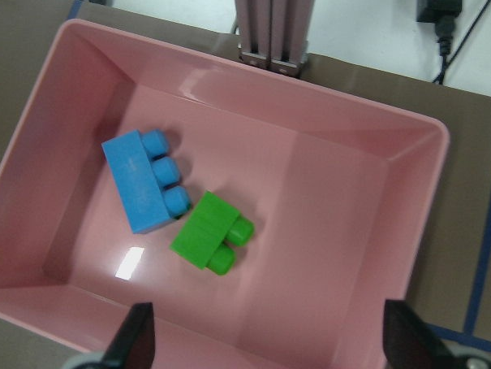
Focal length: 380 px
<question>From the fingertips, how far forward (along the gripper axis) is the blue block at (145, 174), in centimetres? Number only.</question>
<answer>20.1</answer>
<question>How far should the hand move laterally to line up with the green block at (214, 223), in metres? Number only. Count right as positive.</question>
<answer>-0.035</answer>
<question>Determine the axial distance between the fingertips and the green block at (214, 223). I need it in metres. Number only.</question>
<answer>0.188</answer>
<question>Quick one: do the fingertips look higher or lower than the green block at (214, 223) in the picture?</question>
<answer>lower</answer>
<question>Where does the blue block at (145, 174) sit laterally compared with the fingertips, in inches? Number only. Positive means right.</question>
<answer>-4.0</answer>
